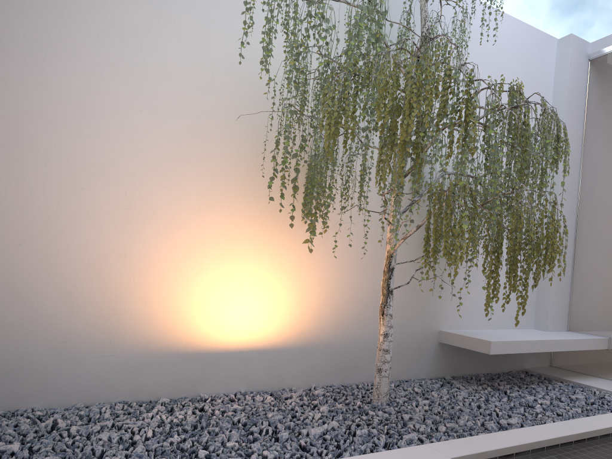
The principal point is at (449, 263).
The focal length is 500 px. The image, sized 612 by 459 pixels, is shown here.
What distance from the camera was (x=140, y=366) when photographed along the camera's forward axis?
10.1 feet

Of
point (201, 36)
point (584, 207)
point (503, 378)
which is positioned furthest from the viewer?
point (584, 207)

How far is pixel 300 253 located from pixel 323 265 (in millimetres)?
193

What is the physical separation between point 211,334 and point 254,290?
0.39 m

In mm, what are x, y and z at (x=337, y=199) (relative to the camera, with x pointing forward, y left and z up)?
(3791, 835, 484)

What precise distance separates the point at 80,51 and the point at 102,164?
63 centimetres

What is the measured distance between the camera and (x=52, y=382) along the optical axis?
2.82 meters

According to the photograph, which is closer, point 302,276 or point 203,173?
point 203,173

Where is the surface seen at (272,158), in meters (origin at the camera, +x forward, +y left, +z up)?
(3.15, 1.11, 0.66)

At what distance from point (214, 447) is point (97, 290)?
1331mm

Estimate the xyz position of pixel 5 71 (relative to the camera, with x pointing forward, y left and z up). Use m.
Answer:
(2.67, 2.37, 1.02)

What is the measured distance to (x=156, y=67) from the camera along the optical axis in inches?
121

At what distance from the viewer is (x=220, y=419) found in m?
2.80

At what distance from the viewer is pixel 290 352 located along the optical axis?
361cm

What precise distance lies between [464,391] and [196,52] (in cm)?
300

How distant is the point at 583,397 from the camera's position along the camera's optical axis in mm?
3928

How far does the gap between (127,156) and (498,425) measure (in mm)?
2774

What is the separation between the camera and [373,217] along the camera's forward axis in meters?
3.97

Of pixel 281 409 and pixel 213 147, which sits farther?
pixel 213 147

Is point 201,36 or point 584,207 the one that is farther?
point 584,207

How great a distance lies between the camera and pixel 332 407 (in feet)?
10.5

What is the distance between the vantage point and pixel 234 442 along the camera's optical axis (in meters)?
2.42

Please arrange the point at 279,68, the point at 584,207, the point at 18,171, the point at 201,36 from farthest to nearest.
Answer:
1. the point at 584,207
2. the point at 279,68
3. the point at 201,36
4. the point at 18,171
